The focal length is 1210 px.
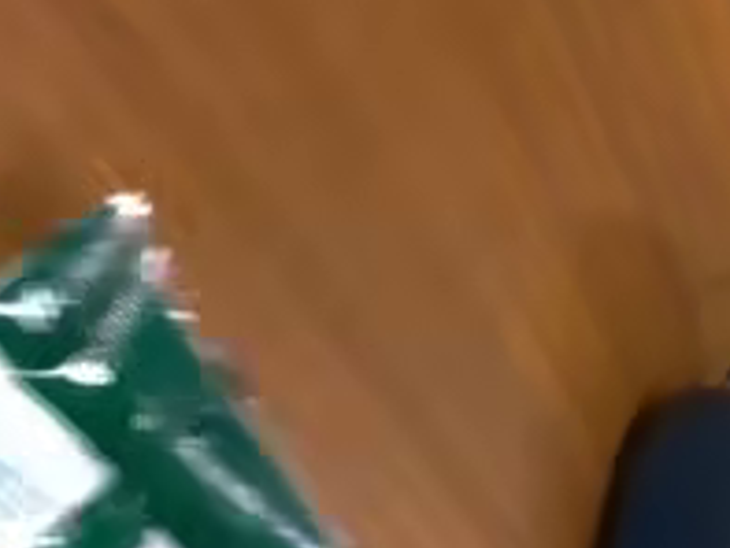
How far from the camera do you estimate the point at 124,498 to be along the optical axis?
0.960 ft

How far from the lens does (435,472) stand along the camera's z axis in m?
0.390

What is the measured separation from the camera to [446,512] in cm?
39.6

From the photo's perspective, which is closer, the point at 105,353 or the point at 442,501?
the point at 105,353

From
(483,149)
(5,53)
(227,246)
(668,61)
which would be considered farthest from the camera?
(668,61)

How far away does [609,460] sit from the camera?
1.511 ft

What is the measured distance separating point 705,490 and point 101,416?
0.787 ft

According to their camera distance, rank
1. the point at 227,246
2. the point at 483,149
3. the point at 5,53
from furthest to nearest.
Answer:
the point at 483,149
the point at 227,246
the point at 5,53

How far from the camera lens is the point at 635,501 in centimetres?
45.5

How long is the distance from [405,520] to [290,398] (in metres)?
0.069

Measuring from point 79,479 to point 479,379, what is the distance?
0.509ft

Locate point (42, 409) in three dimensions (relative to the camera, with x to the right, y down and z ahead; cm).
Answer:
(-7.1, 3.1, 27.7)

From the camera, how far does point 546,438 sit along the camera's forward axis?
42.9 centimetres

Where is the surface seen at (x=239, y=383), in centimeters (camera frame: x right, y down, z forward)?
(-3.2, 3.0, 32.3)

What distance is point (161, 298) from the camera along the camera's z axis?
0.971 feet

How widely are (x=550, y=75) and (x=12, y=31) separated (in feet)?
0.610

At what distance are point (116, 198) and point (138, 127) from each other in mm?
20

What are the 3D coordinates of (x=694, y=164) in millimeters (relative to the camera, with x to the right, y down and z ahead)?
(130, -43, 471)

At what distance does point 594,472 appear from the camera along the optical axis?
0.456 metres

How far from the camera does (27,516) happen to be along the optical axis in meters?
0.275

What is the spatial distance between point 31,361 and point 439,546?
0.171 metres

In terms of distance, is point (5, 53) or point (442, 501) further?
point (442, 501)
